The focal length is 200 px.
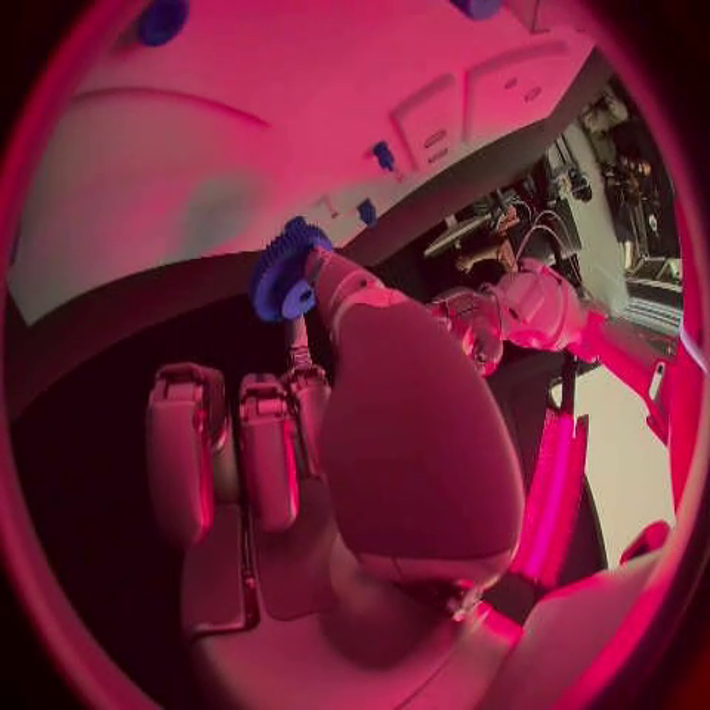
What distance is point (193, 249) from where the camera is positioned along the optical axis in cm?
11.9

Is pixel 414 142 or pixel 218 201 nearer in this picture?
pixel 218 201

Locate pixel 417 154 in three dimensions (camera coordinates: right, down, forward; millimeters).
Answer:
(67, -158, 152)

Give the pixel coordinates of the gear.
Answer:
(284, 269)

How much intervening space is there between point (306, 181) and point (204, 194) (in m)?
0.08

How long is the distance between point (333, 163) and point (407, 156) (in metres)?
0.09

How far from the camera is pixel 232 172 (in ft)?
0.29

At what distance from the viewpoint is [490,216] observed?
3.584 ft

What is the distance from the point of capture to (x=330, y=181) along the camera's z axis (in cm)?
15.2

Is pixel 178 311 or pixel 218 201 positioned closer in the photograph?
pixel 218 201

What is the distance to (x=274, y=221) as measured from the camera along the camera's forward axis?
16.1cm

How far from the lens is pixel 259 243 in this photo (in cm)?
17.8

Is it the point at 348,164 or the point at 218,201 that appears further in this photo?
the point at 348,164

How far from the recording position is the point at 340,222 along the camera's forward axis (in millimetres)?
243

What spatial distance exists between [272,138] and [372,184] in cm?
13.6

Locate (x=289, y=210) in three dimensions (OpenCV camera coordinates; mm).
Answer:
(-55, -105, 160)

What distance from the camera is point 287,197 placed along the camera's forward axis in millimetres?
142

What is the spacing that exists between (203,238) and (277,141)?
0.269ft
